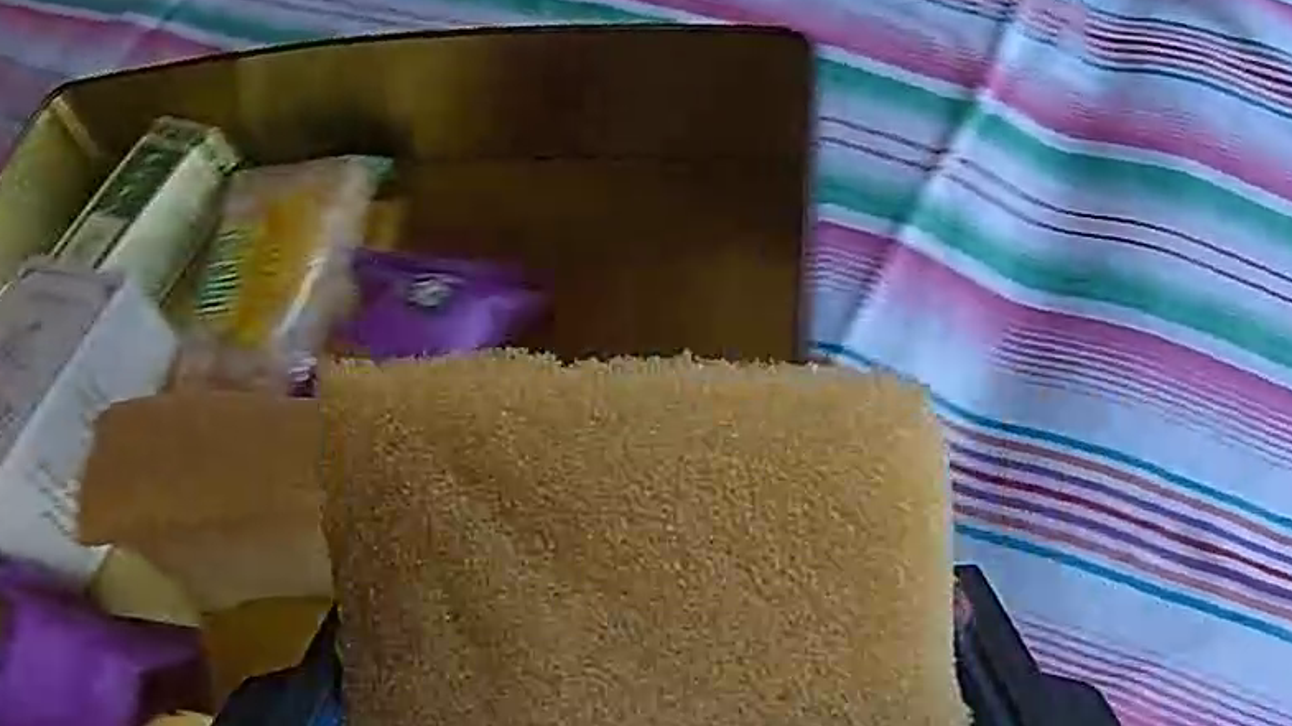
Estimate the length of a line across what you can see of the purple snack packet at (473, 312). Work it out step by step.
True size ≈ 4.9 cm
Edge pixels: (356, 302), (539, 319)
Size in pixels = √((539 − 356)² + (319 − 302)²) = 184 px
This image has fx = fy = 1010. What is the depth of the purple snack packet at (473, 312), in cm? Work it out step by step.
Distance = focal length × true size / size in pixels = 1010 × 4.9 / 184 = 26.9 cm
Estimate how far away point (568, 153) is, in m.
0.312
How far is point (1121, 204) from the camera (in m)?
0.279
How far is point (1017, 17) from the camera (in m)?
0.327
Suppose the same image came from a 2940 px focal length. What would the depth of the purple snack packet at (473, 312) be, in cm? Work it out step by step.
Distance = focal length × true size / size in pixels = 2940 × 4.9 / 184 = 78.3 cm
